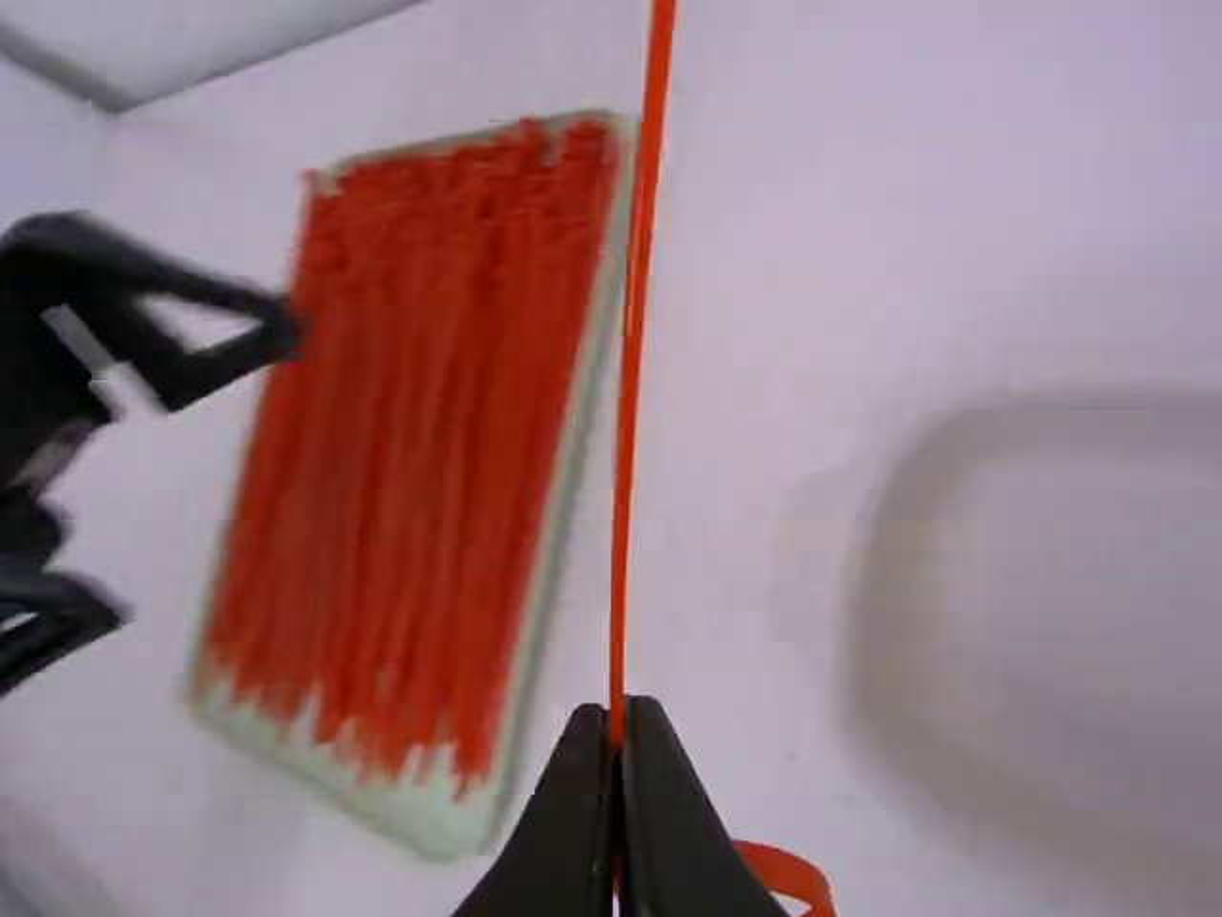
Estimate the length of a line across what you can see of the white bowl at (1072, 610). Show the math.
Actual span ≈ 14.3 cm
Edges: (1034, 400), (1034, 847)
Apparent span = 847 - 400 = 447 px
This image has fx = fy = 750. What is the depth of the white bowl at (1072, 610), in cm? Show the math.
Distance from the camera = focal length * actual span / apparent span = 750 * 14.3 / 447 = 24.0 cm
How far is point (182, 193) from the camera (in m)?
0.635
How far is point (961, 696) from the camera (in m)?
0.248
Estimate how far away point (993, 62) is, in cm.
28.5
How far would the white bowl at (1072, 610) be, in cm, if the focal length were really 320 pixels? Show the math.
Distance from the camera = focal length * actual span / apparent span = 320 * 14.3 / 447 = 10.2 cm
